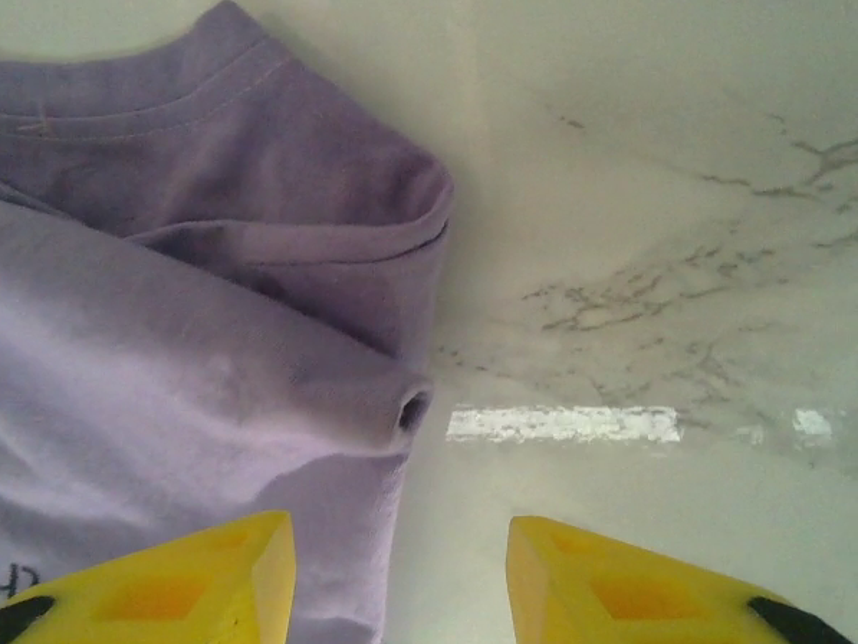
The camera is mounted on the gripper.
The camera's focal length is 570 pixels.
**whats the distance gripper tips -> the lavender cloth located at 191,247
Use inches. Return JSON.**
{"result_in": 3.5}

